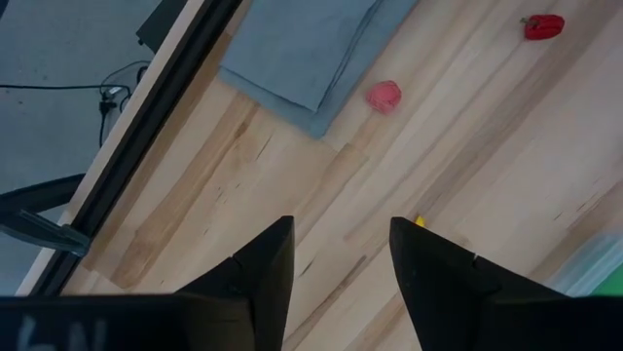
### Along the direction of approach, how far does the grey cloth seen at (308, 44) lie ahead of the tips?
The grey cloth seen at (308, 44) is 0.20 m ahead.

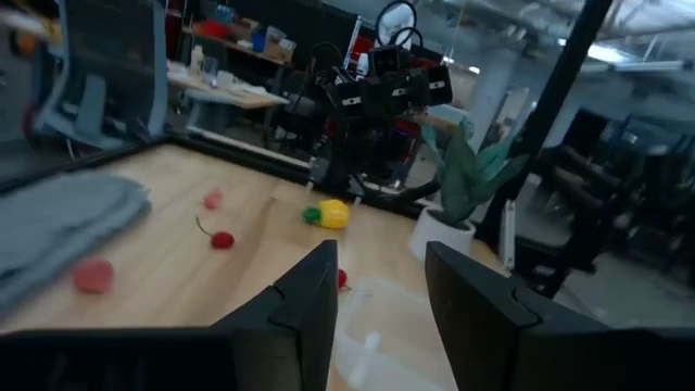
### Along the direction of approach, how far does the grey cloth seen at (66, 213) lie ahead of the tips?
The grey cloth seen at (66, 213) is 0.26 m ahead.

